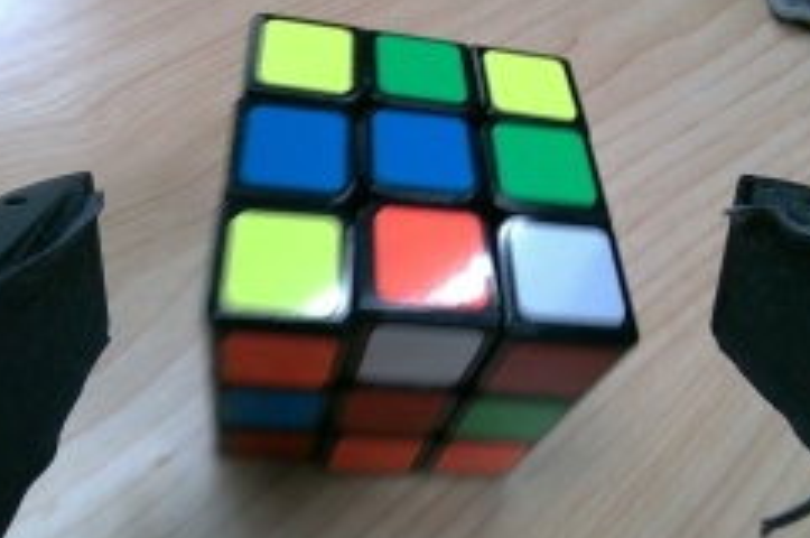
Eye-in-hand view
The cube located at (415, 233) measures five centimetres across.
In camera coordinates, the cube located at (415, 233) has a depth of nine centimetres.
